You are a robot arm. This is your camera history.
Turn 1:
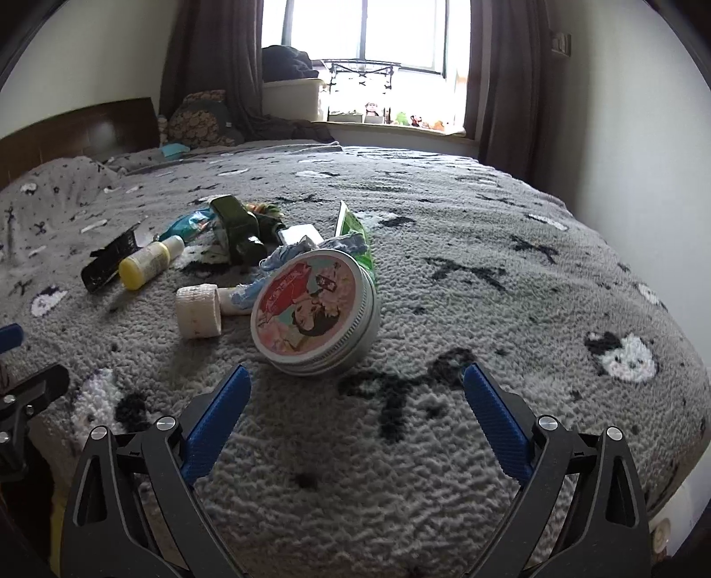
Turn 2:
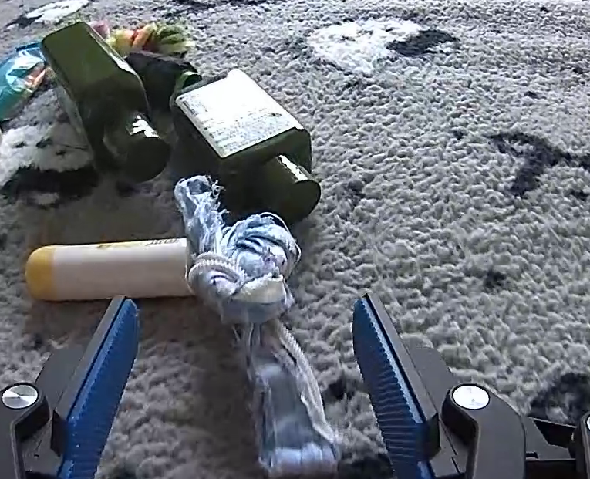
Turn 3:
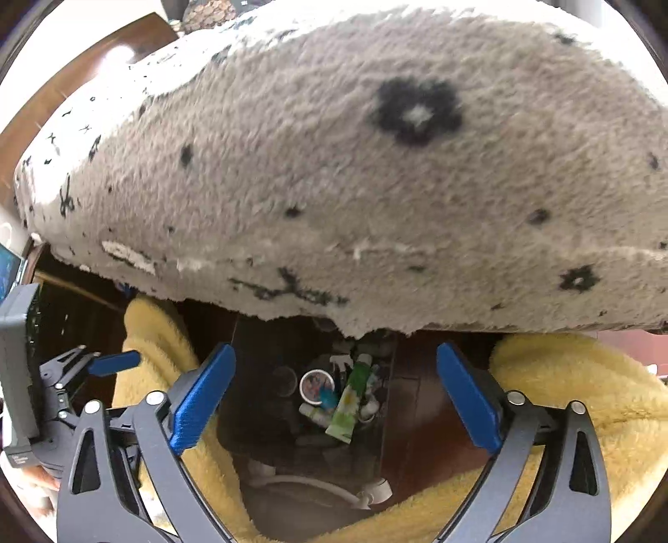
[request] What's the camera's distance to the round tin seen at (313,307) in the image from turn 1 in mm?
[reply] 132
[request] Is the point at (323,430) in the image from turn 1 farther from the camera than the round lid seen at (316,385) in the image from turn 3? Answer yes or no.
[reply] No
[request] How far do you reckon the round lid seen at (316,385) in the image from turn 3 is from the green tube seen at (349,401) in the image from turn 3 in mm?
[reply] 72
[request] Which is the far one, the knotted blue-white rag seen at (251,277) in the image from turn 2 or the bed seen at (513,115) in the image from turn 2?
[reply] bed
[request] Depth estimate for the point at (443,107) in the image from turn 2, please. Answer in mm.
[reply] 225
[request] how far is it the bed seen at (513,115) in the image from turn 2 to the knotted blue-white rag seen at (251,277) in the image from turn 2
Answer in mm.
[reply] 166
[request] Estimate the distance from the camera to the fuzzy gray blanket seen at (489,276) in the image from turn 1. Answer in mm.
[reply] 233
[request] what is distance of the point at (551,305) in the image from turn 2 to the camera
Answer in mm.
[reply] 145
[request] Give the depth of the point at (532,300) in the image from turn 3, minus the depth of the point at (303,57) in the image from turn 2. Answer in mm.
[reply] -149
